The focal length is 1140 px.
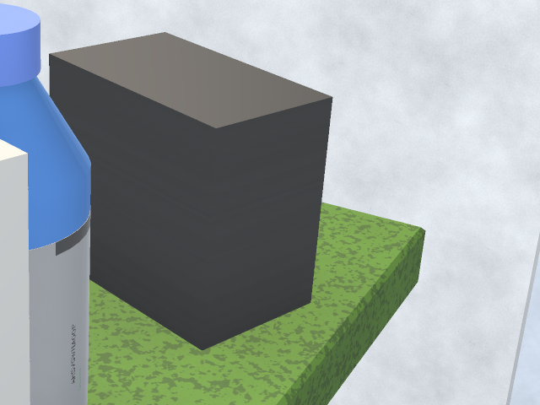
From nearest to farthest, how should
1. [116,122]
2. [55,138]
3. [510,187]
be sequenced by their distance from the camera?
[55,138], [116,122], [510,187]

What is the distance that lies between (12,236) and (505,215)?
59.7 cm

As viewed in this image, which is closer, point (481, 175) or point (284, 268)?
point (284, 268)

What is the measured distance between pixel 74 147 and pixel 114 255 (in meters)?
0.12

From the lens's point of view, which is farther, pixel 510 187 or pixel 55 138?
pixel 510 187

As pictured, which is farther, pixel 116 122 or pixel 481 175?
pixel 481 175

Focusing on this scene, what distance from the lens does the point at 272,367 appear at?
38.4 cm

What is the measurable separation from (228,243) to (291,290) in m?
0.04

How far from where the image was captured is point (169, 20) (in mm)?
845

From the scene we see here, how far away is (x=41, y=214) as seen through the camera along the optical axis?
0.28m

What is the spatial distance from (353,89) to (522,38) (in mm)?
125

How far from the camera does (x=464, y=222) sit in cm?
80.4

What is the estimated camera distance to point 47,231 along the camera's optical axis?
28.6 centimetres

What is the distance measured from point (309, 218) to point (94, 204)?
0.257 feet

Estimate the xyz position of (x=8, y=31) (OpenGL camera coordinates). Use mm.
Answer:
(-63, 41, -274)

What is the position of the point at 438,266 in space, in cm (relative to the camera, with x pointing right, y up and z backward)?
(12.1, -4.6, -82.4)

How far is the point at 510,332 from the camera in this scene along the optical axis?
2.688 ft

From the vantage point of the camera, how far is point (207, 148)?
36.2 cm

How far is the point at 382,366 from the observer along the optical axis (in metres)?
0.87

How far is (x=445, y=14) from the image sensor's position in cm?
75.7

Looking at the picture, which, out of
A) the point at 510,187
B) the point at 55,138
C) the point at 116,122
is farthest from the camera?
the point at 510,187

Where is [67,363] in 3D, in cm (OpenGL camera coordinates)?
(-5.5, -4.3, -30.8)

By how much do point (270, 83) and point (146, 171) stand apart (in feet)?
0.18
